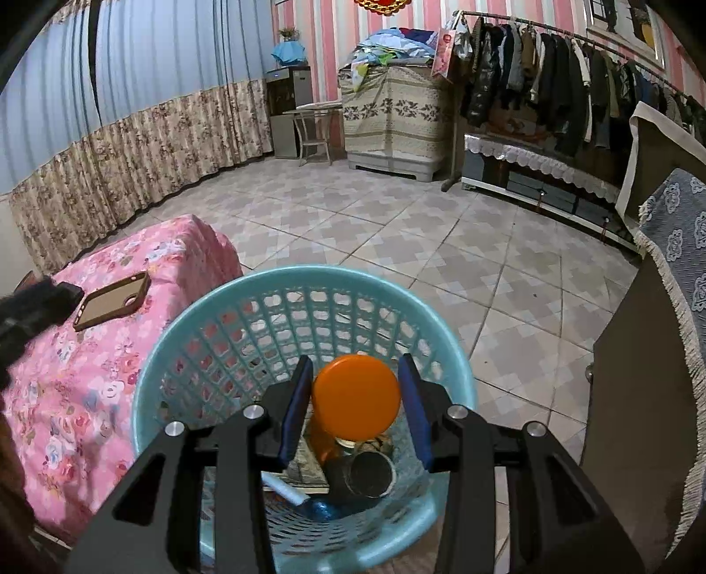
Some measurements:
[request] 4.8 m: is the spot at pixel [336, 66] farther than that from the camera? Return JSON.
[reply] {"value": false}
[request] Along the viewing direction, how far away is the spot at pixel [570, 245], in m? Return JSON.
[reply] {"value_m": 1.182}
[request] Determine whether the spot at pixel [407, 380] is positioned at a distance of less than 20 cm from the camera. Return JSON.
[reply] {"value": true}
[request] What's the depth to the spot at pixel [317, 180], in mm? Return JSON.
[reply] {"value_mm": 1928}
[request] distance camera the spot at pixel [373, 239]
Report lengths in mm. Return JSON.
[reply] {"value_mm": 1233}
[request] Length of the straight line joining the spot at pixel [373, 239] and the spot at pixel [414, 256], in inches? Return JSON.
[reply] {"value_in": 8.5}
